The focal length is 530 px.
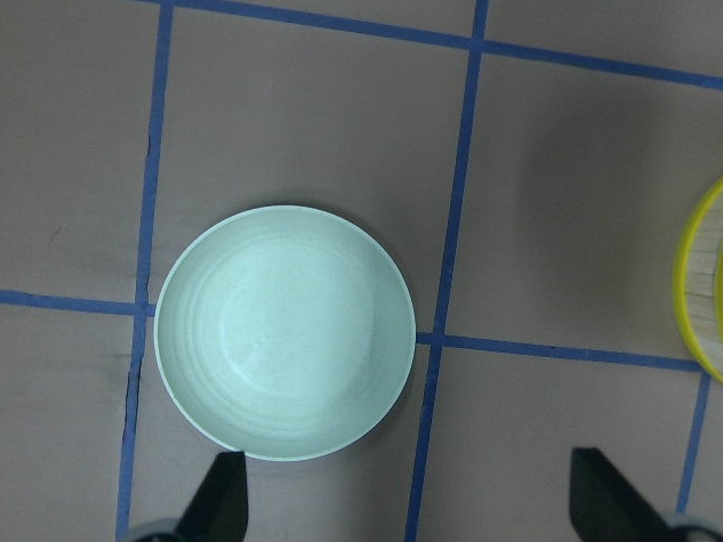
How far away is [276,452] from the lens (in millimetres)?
422

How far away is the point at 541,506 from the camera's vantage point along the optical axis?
46.5 centimetres

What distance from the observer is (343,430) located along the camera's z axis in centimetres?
42.9

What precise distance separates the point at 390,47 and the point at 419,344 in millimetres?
242

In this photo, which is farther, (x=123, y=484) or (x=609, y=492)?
(x=123, y=484)

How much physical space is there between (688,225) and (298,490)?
40.0 cm

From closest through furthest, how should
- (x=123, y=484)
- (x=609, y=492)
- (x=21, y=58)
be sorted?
(x=609, y=492), (x=21, y=58), (x=123, y=484)

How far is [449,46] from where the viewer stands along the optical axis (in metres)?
0.421

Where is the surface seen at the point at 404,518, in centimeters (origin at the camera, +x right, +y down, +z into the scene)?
(3.8, 21.5, 45.9)

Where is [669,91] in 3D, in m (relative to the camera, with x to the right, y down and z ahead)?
(0.257, -0.149, 0.436)

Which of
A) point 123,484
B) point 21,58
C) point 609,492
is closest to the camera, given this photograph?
point 609,492

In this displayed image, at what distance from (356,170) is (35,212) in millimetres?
254

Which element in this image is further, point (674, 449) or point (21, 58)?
point (674, 449)

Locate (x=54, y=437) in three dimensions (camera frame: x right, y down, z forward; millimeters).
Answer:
(-251, 136, 433)

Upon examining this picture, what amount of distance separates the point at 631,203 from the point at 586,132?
2.80 inches

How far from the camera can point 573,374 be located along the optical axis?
1.493ft

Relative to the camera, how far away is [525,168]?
0.435 m

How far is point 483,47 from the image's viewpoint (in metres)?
0.423

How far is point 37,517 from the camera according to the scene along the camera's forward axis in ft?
1.440

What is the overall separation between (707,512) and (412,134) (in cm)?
43.2

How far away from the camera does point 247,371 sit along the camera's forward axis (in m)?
0.433

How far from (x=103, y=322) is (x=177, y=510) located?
0.558ft
